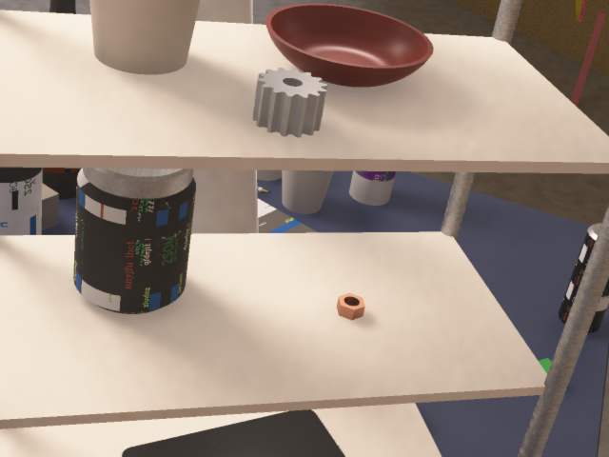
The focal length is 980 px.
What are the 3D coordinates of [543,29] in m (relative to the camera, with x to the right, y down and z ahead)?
(1.193, -0.989, 4.900)

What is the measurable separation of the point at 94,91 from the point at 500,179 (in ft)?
10.443

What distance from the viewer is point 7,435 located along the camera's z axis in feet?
2.327

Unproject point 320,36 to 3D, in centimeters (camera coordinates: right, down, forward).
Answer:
(0.9, -11.5, 59.0)

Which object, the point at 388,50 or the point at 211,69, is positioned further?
the point at 388,50

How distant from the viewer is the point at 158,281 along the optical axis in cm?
58.6

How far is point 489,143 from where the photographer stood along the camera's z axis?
51.5 cm

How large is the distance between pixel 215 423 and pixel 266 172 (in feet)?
2.324

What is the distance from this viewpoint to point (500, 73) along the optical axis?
60.5cm

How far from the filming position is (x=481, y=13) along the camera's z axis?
5184mm

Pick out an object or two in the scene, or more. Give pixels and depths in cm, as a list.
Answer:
- nut (350, 307): 62.5 cm
- jar (132, 236): 56.2 cm

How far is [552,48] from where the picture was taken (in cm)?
488.5

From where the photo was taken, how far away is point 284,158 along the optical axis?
466mm

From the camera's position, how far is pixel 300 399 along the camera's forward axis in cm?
55.6

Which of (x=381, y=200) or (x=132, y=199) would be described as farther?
(x=381, y=200)

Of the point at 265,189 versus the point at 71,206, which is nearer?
the point at 71,206

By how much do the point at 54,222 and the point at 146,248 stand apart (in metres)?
0.710

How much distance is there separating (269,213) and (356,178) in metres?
0.158
